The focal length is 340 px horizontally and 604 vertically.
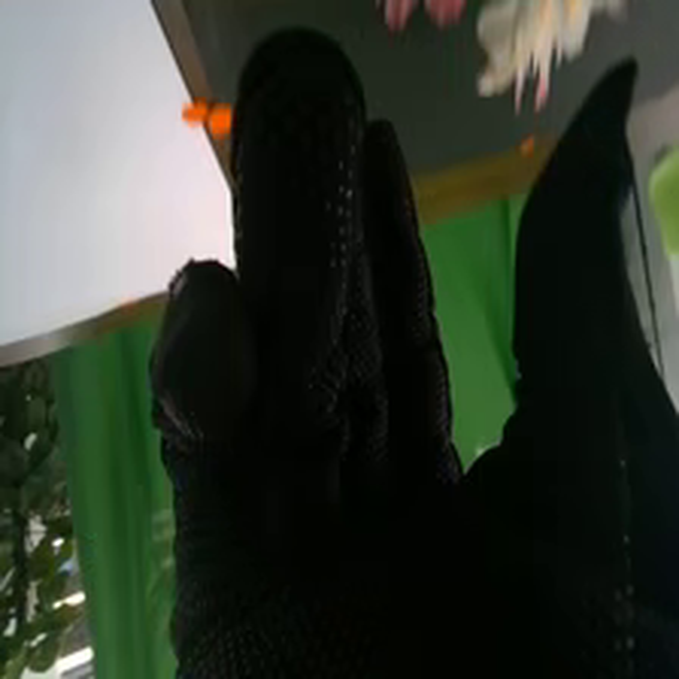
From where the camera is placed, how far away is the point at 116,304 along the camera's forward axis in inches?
13.63

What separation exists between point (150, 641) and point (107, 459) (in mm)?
402

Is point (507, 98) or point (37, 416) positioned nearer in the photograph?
point (507, 98)

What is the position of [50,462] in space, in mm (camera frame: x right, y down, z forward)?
(-2055, 494, 2383)

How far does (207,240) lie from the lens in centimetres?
29.7

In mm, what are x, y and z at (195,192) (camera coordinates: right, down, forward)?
(-101, -56, 234)

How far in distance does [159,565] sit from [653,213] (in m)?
3.16

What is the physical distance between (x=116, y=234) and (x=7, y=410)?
120.16 inches

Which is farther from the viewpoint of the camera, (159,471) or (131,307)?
(159,471)

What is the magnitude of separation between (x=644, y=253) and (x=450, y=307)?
1.97 metres

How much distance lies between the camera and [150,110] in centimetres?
16.5

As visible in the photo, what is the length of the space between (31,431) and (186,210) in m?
3.00

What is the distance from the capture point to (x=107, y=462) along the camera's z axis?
1250 mm

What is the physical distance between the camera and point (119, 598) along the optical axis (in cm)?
122.2

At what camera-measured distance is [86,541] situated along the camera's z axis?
4.029ft

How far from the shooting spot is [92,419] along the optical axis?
125.0 cm

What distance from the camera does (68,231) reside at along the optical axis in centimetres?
22.4

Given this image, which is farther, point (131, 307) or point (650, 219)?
point (650, 219)

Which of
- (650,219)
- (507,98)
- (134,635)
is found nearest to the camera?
(507,98)

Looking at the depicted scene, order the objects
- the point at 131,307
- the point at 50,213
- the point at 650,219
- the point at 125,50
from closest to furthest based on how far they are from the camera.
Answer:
the point at 125,50
the point at 50,213
the point at 131,307
the point at 650,219

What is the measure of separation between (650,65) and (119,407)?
148.7cm

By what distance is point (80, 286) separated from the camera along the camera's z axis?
0.956 feet

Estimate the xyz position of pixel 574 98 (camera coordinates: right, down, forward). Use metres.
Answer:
(0.203, -0.118, 0.297)
